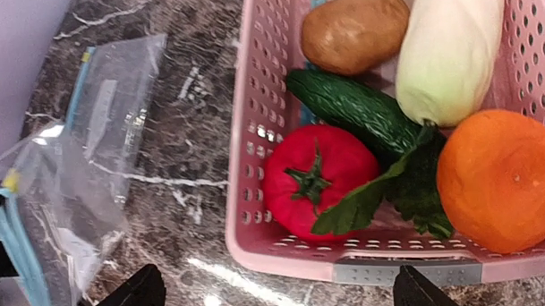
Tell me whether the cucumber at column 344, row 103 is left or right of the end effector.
right

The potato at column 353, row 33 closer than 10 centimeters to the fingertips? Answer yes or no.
no

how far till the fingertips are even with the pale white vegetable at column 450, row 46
roughly 97 millimeters

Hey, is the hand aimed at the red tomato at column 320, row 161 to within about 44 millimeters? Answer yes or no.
yes

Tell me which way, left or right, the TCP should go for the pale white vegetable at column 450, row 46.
right

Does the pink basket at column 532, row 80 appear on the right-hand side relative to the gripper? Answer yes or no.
yes

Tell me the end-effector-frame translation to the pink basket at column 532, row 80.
right by 176 millimeters, then up by 49 millimeters, then forward by 99 millimeters

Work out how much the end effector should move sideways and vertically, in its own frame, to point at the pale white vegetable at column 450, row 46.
right by 98 millimeters, then up by 64 millimeters

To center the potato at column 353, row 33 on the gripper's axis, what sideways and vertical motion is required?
right by 51 millimeters, then up by 61 millimeters

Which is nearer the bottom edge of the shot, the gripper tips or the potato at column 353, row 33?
the gripper tips

